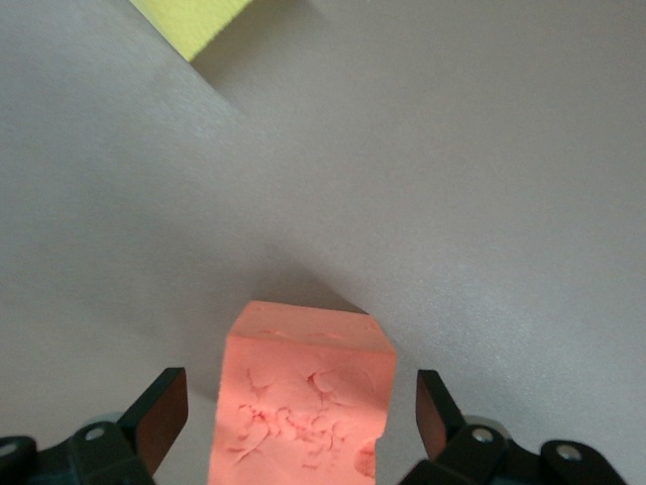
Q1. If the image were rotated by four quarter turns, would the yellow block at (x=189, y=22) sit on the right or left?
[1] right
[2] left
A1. [2]

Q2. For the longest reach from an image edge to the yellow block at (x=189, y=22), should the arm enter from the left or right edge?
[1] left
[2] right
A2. [2]

